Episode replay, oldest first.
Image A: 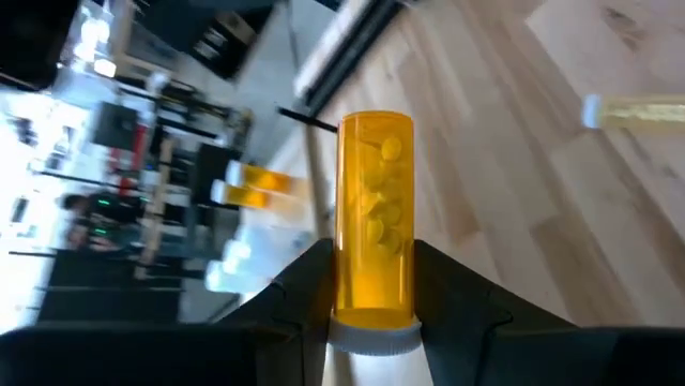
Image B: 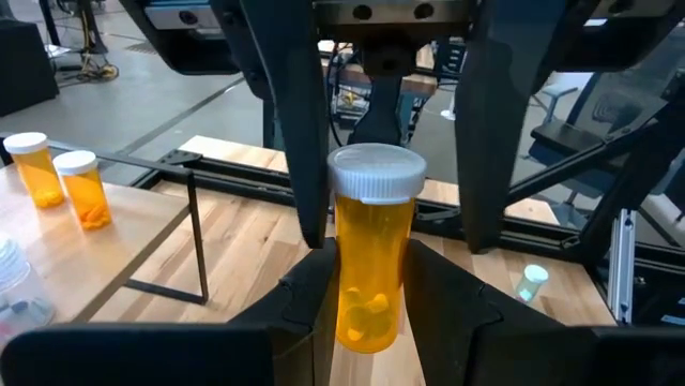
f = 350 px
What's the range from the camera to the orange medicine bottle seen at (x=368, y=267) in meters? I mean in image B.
0.10 metres

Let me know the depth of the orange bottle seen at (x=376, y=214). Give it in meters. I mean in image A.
0.09 metres

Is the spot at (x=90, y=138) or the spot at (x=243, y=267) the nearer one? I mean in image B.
the spot at (x=243, y=267)

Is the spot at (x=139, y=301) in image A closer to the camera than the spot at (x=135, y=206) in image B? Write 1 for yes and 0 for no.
0

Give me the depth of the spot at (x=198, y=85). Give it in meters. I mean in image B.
3.45 metres

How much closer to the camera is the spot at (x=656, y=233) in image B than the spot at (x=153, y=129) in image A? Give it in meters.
1.63 metres

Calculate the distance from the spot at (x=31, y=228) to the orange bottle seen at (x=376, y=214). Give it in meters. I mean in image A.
4.44 metres

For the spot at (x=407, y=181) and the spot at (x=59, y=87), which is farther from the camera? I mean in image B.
the spot at (x=59, y=87)

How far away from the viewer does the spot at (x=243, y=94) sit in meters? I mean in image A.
4.45 metres

